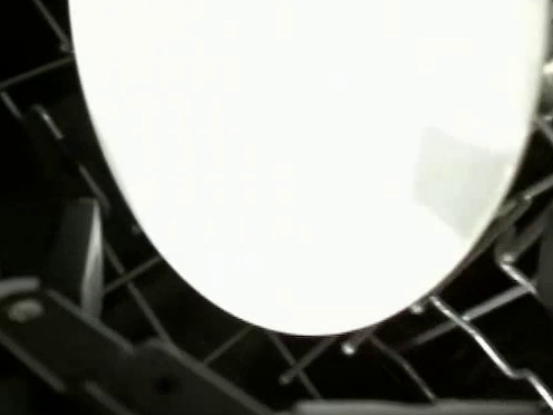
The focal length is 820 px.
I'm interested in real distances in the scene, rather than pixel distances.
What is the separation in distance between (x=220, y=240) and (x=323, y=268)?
4.6 centimetres

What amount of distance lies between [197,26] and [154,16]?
0.90 inches

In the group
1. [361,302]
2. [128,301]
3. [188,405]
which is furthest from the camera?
[128,301]

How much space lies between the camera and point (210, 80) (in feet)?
0.903

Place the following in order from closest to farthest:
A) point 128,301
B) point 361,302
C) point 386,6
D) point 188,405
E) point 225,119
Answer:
point 188,405, point 386,6, point 361,302, point 225,119, point 128,301

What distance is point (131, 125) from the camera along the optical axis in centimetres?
30.7

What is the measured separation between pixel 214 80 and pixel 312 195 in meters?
0.054

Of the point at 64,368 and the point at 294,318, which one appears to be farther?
the point at 294,318

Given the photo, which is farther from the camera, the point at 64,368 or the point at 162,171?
the point at 162,171

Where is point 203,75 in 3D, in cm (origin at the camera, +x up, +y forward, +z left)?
(4.5, 27.7, 2.5)

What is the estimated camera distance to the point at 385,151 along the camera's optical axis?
0.749 ft

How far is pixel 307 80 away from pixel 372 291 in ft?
0.210

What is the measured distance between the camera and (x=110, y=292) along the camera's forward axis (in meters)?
0.380

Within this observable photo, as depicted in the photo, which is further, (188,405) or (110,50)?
(110,50)

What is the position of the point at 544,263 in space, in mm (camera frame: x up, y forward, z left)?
(-11, 170, -52)

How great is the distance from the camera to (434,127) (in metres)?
0.212

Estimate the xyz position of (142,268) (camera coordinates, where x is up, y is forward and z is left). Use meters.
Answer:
(-0.029, 0.391, 0.065)

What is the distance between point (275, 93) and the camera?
25.5cm

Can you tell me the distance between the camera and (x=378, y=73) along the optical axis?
0.730 feet

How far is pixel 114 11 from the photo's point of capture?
300 mm

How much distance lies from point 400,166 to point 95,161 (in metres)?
0.190

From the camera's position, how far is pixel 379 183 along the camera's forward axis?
0.232 meters
